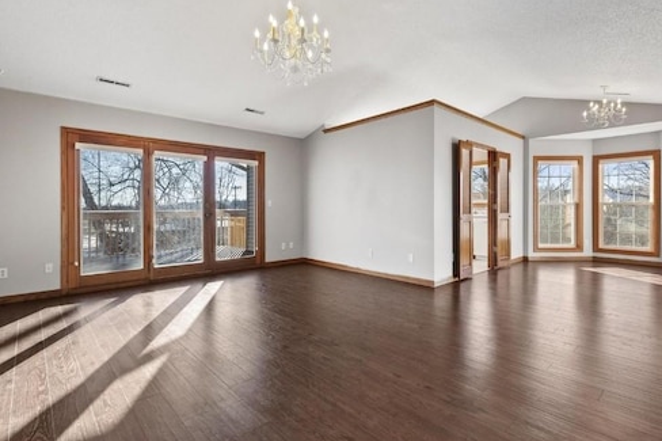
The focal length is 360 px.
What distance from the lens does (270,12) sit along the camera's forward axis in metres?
3.58

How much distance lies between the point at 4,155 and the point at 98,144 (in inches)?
37.6

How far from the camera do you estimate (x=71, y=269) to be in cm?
496

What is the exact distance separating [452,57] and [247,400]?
14.7ft

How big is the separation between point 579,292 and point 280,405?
4.19 metres

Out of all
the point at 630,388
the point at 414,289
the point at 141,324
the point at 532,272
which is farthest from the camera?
the point at 532,272

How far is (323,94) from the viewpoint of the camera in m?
5.50

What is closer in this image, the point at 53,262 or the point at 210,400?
the point at 210,400

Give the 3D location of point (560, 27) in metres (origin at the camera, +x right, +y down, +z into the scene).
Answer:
(2.19, -1.83, 3.17)

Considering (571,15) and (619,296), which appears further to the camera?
(619,296)

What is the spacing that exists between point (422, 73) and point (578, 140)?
161 inches

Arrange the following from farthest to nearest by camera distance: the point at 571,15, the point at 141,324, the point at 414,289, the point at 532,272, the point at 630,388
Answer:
the point at 532,272 → the point at 414,289 → the point at 141,324 → the point at 571,15 → the point at 630,388

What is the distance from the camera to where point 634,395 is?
197 centimetres

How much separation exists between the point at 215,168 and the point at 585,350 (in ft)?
18.6

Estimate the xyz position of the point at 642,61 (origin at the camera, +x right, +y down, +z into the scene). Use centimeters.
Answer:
(333, -170, 352)

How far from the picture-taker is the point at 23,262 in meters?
4.65

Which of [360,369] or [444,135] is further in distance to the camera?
[444,135]

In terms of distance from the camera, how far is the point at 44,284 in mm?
4772

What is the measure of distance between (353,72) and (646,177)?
581 cm

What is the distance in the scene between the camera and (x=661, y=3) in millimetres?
2464

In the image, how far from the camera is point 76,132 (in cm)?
499

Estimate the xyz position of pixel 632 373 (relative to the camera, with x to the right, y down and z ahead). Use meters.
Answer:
(1.99, 1.01, 2.22)

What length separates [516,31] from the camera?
3.49 meters
